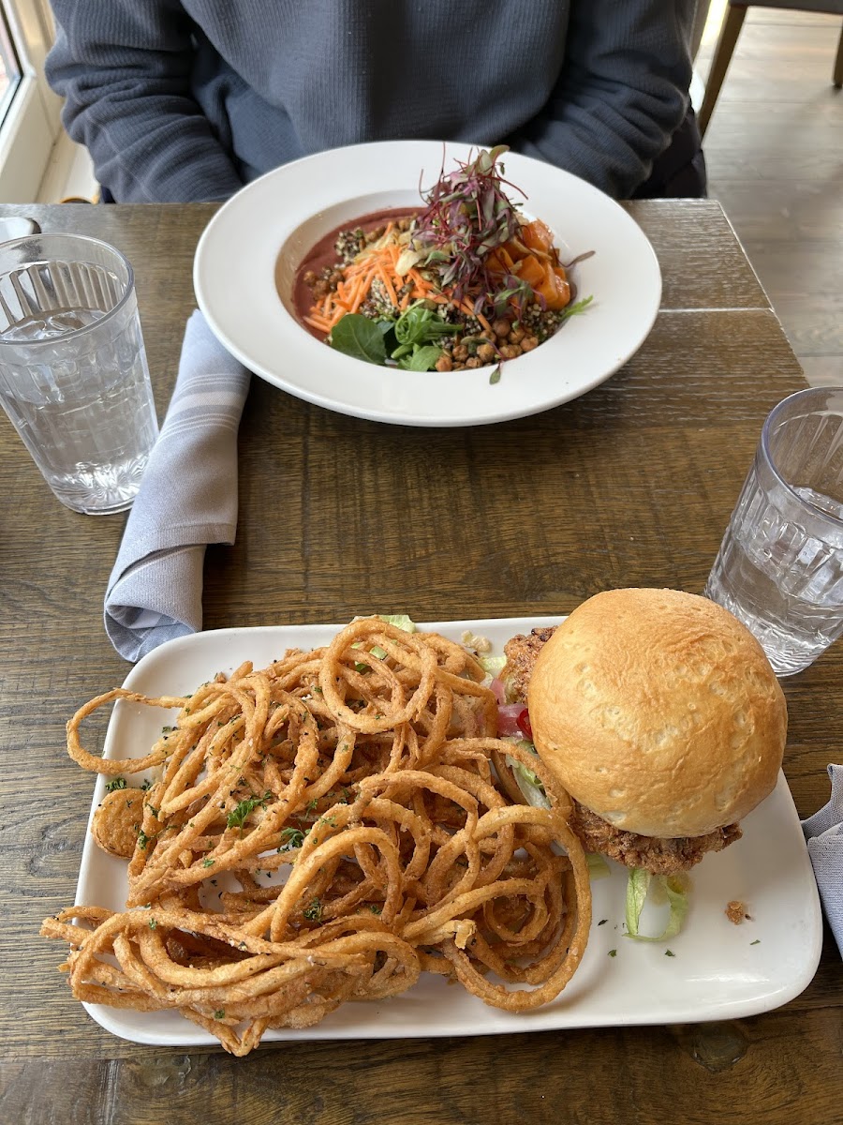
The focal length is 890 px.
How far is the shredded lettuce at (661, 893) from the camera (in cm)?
33.9
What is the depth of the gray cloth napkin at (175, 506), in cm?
46.0
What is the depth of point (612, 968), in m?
0.327
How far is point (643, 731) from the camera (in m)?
0.317
